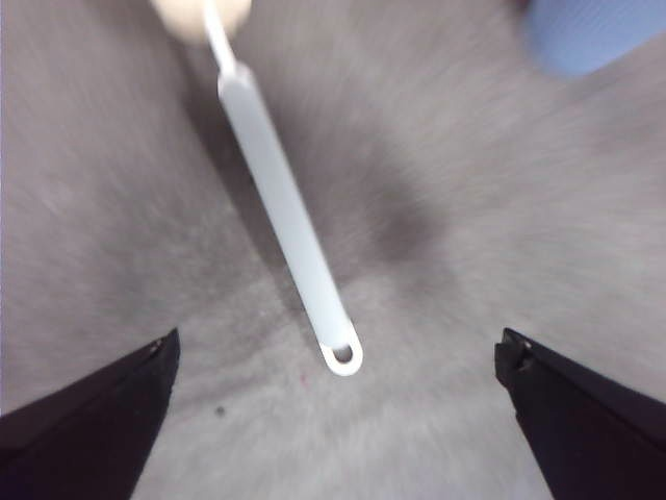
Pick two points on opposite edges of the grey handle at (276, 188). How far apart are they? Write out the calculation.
Real size ≈ 2.1 cm
Opposite edges: (259, 195), (295, 181)
Size in the image = √((295 − 259)² + (195 − 181)²) = 39 px
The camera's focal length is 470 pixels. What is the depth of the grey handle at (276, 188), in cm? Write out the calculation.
Depth = focal length × real size / size in the image = 470 × 2.1 / 39 = 25.3 cm
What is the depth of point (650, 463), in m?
0.079
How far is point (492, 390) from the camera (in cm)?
25.1
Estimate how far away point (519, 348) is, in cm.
12.0
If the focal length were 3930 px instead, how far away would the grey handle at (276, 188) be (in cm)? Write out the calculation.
Depth = focal length × real size / size in the image = 3930 × 2.1 / 39 = 211.6 cm
